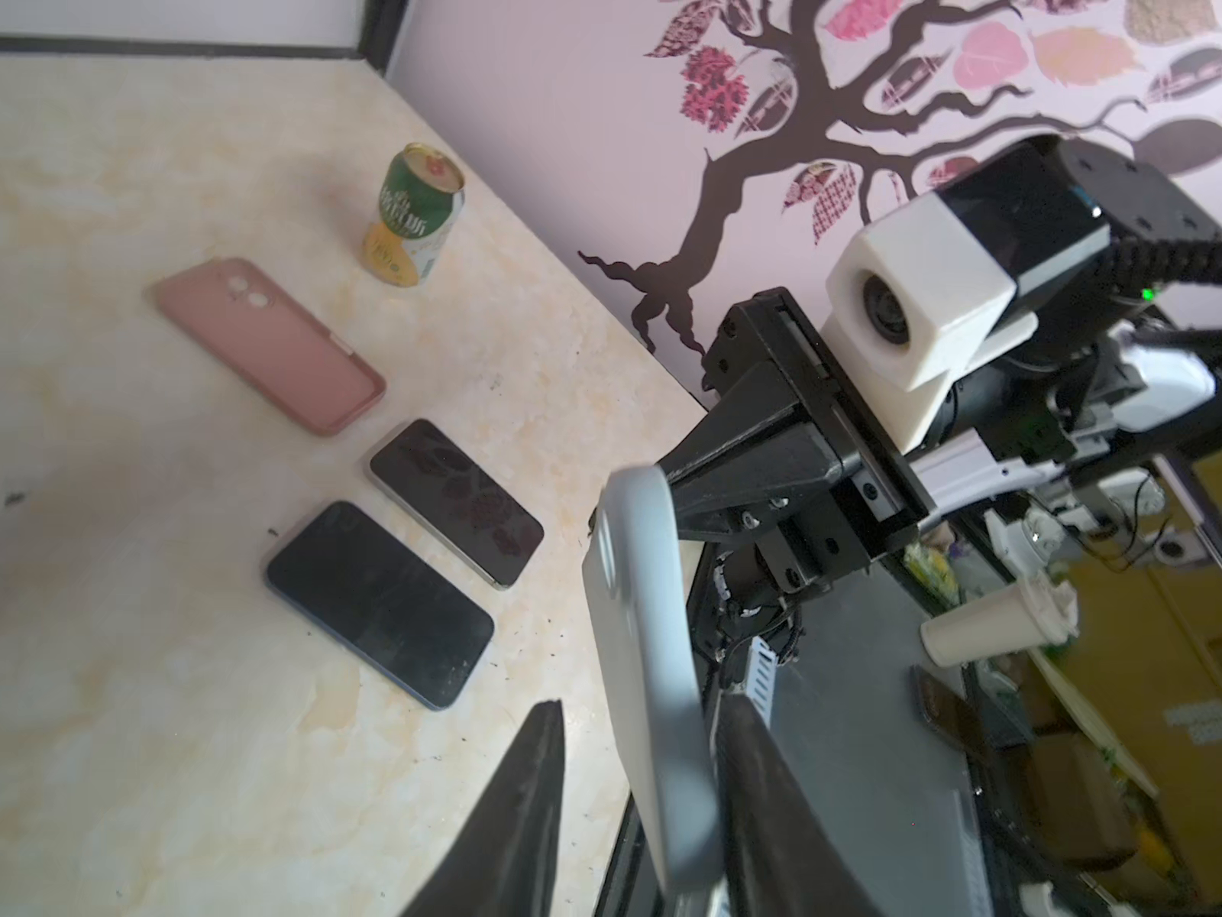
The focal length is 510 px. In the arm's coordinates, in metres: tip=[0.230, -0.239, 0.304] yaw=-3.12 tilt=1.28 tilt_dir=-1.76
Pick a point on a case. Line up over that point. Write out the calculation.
Case: at (643, 634)
Spot straight below the gripper: (635, 729)
Offset right in the image ≈ -0.006 m
Offset up in the image ≈ 0.012 m
Image right, in the arm's axes = (cos(yaw), sin(yaw)) = (cos(-3.12), sin(-3.12)) = (-1.000, -0.022)
Image up, in the arm's axes = (-sin(yaw), cos(yaw)) = (0.022, -1.000)
Move = offset right × image right + offset up × image up = -0.006 × (-1.000, -0.022) + 0.012 × (0.022, -1.000) = (0.006, -0.012) m
Goal = tip + move = (0.230, -0.239) + (0.006, -0.012) = (0.236, -0.251) m
Distance to move = √(0.006² + (-0.012)²) = 0.013 m
Lined up before moving (within 0.02 m)? 0.013 < 0.02, so yes
